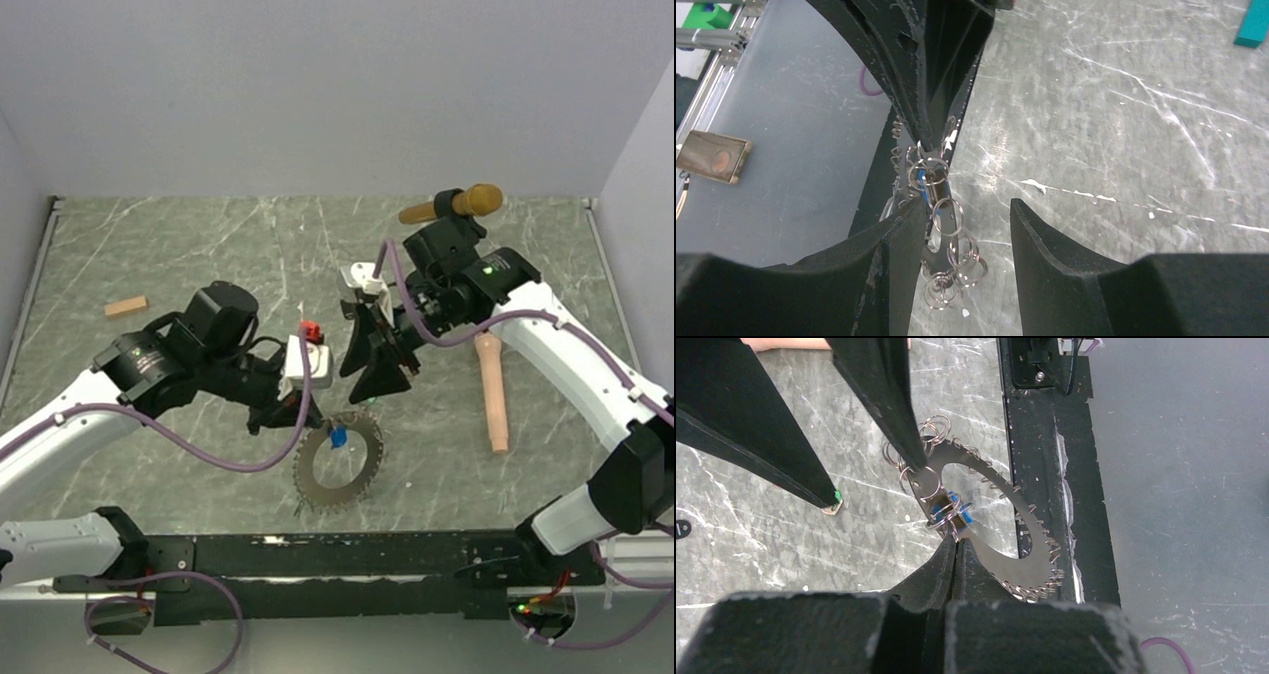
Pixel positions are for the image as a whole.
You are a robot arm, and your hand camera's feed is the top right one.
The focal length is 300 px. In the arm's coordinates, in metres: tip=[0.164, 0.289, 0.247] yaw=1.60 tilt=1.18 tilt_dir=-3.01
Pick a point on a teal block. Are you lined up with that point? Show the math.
Teal block: pixel (1253, 28)
Spot straight below the gripper: (1023, 237)
Gap right in the picture ≈ 0.284 m
Gap up in the picture ≈ 0.234 m
Picture right, in the arm's axes = (cos(yaw), sin(yaw)) = (cos(1.60), sin(1.60)) = (-0.029, 1.000)
Picture up, in the arm's axes = (-sin(yaw), cos(yaw)) = (-1.000, -0.029)
Move = gap right · picture right + gap up · picture up = 0.284 · (-0.029, 1.000) + 0.234 · (-1.000, -0.029) = (-0.242, 0.277) m
Target = tip + move = (0.164, 0.289) + (-0.242, 0.277) = (-0.078, 0.566) m
Length of the move = √((-0.242)² + 0.277²) = 0.368 m
Lined up (within 0.02 m)? 0.368 ≥ 0.02, so no
